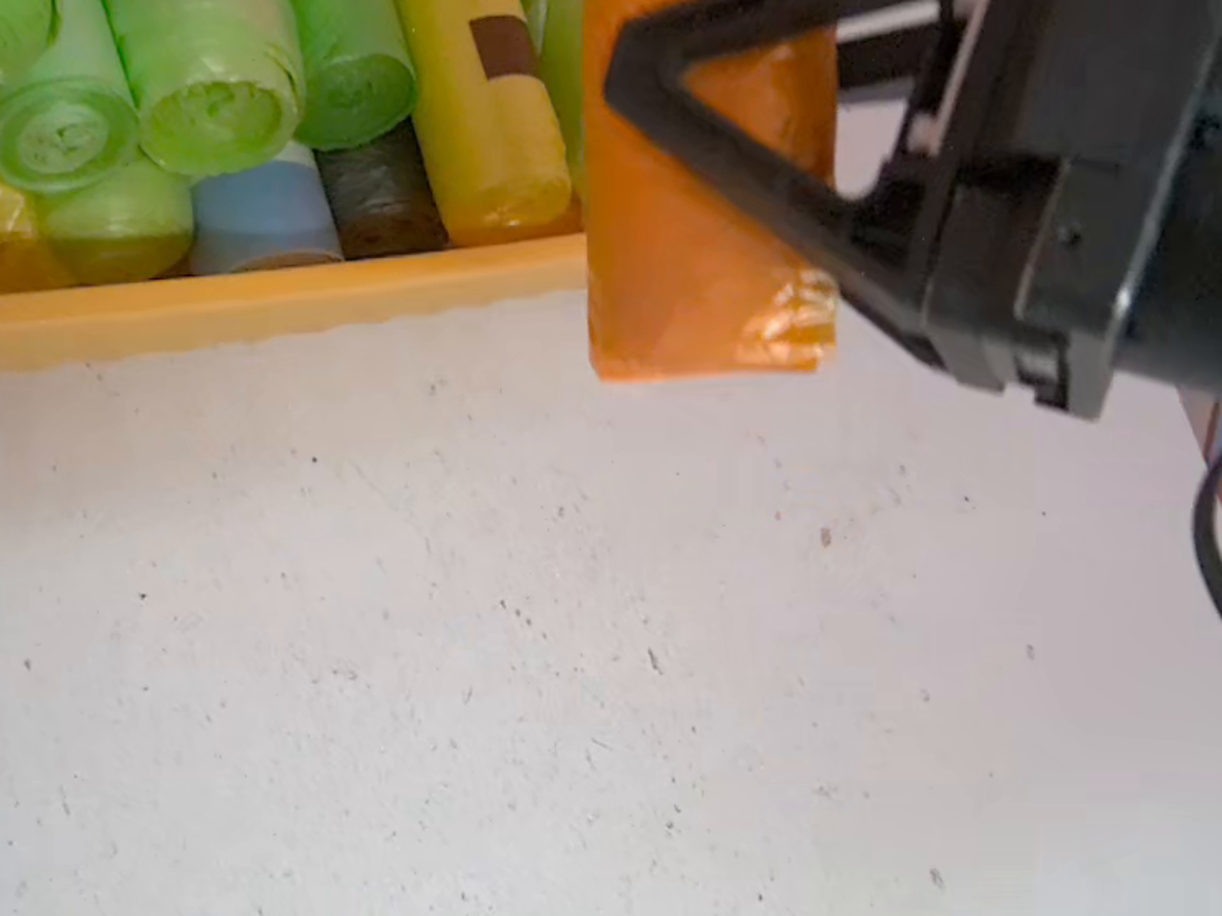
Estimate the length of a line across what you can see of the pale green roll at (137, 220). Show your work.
Real size ≈ 4.0 cm
Opposite edges: (57, 258), (189, 196)
Size in pixels = √((189 − 57)² + (258 − 196)²) = 146 px
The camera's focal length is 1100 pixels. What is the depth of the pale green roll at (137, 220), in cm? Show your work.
Distance from the camera = focal length × real size / size in pixels = 1100 × 4.0 / 146 = 30.1 cm
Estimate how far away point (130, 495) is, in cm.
32.9
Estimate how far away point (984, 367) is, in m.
0.189
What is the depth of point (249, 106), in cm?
30.4
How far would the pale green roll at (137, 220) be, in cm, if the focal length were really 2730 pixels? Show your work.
Distance from the camera = focal length × real size / size in pixels = 2730 × 4.0 / 146 = 74.8 cm
